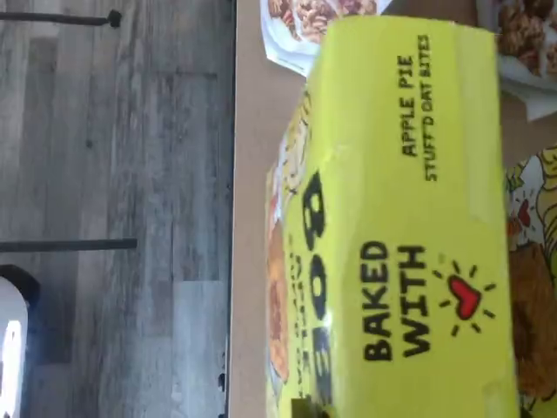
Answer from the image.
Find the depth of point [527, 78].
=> ~29.3 cm.
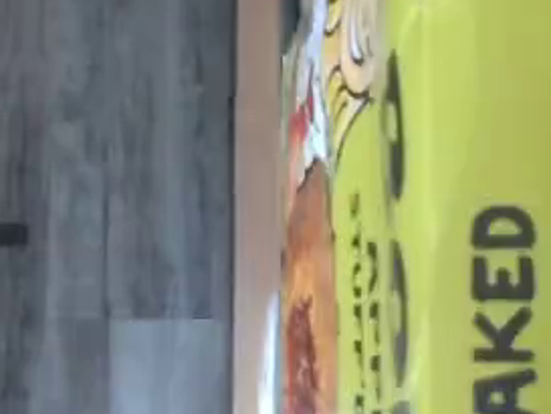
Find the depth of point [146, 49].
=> ~105.9 cm.
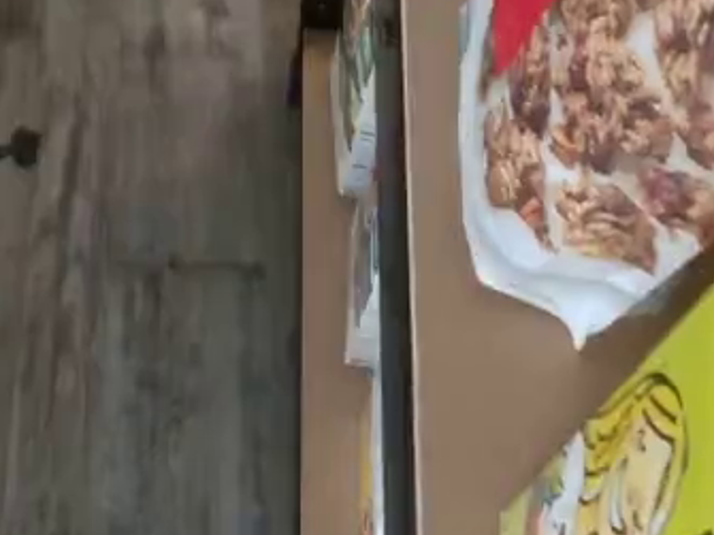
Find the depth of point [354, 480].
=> ~101.3 cm.
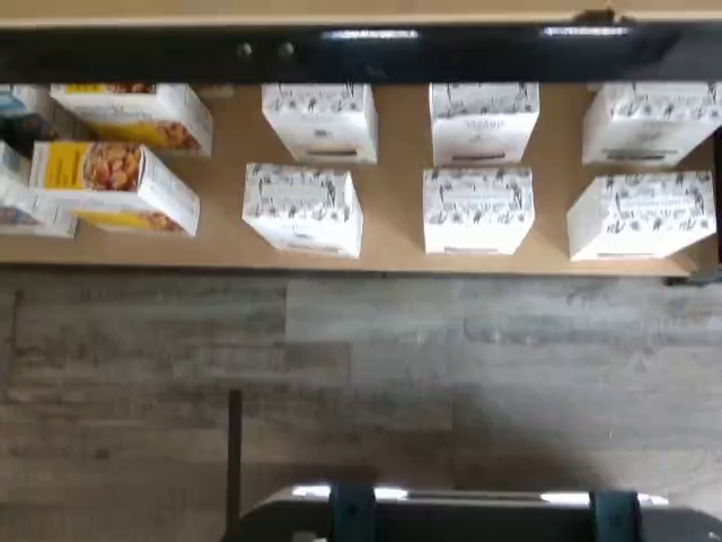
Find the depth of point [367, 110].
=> ~84.8 cm.
